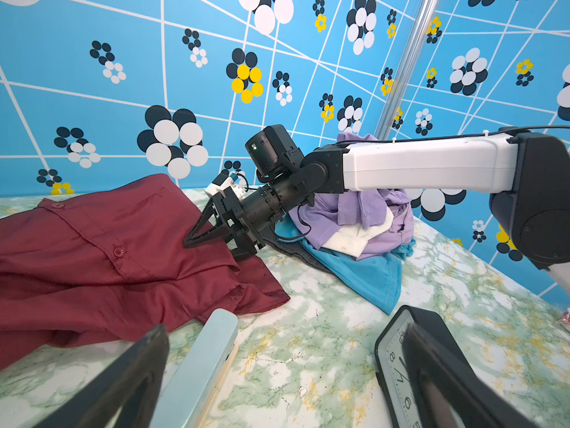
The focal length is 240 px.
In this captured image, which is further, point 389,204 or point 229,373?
point 389,204

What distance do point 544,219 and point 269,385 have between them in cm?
33.4

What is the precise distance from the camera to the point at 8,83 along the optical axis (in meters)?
0.407

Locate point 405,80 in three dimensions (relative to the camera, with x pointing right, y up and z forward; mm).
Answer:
(429, 446, 833)

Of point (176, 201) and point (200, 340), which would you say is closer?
point (200, 340)

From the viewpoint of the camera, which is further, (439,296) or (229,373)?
(439,296)

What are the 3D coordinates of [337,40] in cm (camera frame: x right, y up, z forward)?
(15.1, 46.9, 66.4)

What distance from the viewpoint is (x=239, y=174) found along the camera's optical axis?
2.352 feet

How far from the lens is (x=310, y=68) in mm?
669

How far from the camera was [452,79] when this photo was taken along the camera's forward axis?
713mm

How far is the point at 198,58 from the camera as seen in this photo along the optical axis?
0.527 metres

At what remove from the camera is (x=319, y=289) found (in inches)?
17.31

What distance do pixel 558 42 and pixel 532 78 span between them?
73mm

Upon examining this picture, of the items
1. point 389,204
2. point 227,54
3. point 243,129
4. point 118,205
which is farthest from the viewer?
point 243,129

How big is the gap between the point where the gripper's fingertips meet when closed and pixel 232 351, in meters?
0.254

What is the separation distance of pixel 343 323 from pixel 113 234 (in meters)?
0.356

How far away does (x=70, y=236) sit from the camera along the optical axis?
0.937ft

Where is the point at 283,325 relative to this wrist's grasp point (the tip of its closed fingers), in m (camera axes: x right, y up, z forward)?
(-0.001, -0.109, 0.268)

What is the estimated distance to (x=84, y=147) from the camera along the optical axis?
50.5 centimetres

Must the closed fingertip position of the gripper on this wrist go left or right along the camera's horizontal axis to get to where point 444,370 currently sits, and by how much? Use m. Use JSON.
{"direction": "right", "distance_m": 0.047}

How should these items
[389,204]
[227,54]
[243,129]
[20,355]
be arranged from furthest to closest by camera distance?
[243,129]
[389,204]
[227,54]
[20,355]

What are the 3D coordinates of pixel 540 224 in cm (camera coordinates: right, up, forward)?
(25.5, -1.0, 24.1)

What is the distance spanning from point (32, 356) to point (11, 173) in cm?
40.1

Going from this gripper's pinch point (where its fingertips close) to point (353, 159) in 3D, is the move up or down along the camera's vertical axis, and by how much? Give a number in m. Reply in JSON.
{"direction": "up", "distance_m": 0.114}

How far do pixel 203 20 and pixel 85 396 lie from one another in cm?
62.8

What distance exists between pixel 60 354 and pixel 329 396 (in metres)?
0.311

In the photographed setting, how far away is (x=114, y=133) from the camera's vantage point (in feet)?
1.703
